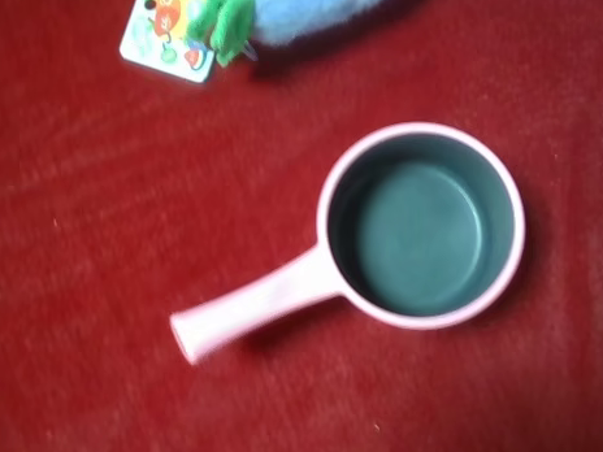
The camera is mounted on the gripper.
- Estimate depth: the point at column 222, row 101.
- 40.5 centimetres
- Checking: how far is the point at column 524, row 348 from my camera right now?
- 39.0 centimetres
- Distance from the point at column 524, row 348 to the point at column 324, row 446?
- 10.8 centimetres
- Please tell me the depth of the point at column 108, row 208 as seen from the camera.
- 40.0 centimetres
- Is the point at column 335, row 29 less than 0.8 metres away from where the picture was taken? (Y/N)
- Y
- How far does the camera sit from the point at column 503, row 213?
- 35.5 centimetres
